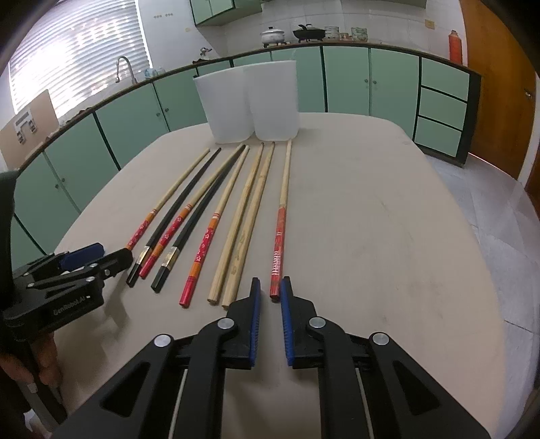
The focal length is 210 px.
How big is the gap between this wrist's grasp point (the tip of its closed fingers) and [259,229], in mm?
54

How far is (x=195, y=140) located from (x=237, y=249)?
304 millimetres

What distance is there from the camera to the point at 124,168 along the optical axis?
361 mm

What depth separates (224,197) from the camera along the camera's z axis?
0.20m

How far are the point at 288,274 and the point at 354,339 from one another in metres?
0.07

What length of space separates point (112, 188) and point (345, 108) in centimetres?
161.8

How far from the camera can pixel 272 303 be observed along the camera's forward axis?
121mm

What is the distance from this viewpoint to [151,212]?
20.6cm

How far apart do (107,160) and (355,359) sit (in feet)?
5.29

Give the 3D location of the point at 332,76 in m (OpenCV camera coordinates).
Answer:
(0.471, -1.159, 1.192)

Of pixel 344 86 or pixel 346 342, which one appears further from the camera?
pixel 344 86

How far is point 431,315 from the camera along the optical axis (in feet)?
0.30

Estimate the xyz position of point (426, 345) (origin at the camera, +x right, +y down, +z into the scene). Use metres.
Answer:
(0.091, 0.067, 0.081)

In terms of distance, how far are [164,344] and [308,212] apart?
0.14 m

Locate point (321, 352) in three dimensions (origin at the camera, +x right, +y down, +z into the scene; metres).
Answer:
(0.018, 0.043, 0.063)

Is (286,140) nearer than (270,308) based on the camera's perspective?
No

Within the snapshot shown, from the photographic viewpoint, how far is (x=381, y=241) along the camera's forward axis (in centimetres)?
13.9

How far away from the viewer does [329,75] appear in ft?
3.95

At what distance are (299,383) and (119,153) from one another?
1.61m

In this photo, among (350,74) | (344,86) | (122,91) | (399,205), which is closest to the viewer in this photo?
(399,205)

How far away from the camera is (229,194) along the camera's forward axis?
8.17 inches

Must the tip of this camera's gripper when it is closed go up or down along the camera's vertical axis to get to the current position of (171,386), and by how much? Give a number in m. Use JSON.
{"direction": "down", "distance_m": 0.017}

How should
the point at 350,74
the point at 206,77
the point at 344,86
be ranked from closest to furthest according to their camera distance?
1. the point at 206,77
2. the point at 350,74
3. the point at 344,86

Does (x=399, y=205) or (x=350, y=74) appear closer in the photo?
(x=399, y=205)

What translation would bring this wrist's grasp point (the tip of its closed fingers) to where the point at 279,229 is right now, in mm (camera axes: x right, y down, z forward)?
(6, -37, 31)

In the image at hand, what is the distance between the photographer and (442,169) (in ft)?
3.32

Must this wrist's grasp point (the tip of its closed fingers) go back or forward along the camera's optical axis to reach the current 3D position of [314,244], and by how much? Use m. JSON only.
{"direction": "forward", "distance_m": 0.019}
